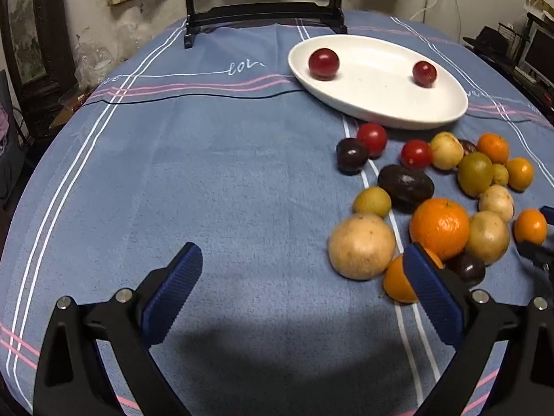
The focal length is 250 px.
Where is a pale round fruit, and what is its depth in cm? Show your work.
Location: (362, 242)
Opposite edges: (337, 271), (385, 223)
Span in the image = √((385 − 337)² + (271 − 223)²) = 68 px
True span ≈ 4.2 cm
Depth = focal length × true span ÷ span in the image = 250 × 4.2 ÷ 68 = 15.4 cm
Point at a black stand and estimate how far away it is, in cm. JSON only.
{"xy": [331, 16], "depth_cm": 51.0}
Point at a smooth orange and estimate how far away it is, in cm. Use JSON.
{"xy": [439, 225], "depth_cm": 14.1}
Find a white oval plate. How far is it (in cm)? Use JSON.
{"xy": [374, 87], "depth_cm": 31.7}
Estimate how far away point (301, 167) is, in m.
0.215
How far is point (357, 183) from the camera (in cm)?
20.8
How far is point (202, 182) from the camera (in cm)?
19.8
